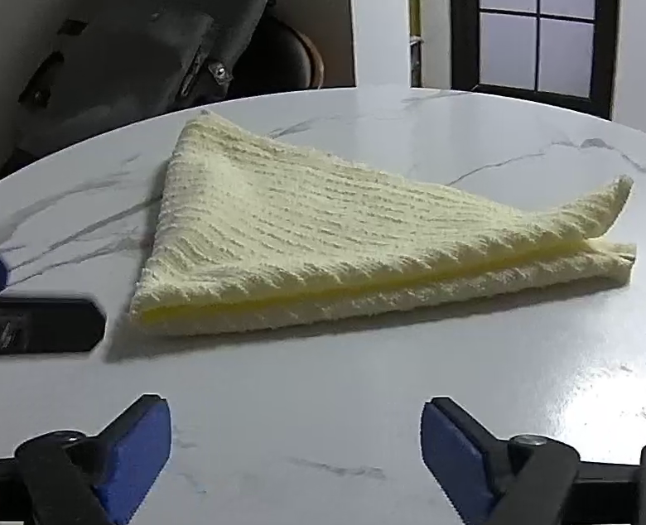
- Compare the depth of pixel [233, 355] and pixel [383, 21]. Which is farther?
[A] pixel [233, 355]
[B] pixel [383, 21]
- B
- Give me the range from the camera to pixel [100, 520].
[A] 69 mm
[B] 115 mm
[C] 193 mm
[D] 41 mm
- A
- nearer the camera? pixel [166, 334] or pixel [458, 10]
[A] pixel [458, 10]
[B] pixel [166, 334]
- B
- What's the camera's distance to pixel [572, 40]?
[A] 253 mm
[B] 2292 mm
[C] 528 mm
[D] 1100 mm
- B
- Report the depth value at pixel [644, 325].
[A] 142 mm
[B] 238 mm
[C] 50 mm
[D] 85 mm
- B
